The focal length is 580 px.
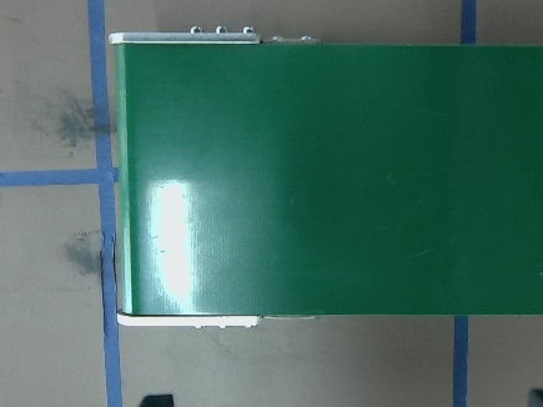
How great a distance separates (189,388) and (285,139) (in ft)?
0.66

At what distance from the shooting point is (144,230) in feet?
1.07

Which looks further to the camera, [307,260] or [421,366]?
[421,366]

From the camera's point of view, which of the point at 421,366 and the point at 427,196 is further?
the point at 421,366

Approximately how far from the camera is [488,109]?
30.9 cm

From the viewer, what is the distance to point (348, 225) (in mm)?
320

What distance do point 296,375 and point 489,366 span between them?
5.32 inches

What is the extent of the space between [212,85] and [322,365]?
0.684 feet

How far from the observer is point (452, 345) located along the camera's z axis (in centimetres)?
39.6

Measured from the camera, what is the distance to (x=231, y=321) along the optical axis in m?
0.33

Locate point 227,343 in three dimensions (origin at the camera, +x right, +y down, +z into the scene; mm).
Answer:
(-30, 97, 404)

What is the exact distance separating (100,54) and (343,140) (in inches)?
7.04

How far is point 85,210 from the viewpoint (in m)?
0.40

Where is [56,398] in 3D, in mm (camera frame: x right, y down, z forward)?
(-150, 137, 415)

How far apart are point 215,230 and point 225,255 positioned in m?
0.01

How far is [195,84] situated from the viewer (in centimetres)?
31.5

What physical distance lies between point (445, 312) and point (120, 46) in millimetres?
231

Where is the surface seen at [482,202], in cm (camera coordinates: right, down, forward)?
(11.7, 0.0, 31.5)

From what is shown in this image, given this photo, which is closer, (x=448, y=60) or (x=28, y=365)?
(x=448, y=60)

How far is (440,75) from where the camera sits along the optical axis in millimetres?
308

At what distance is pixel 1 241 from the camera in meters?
0.40
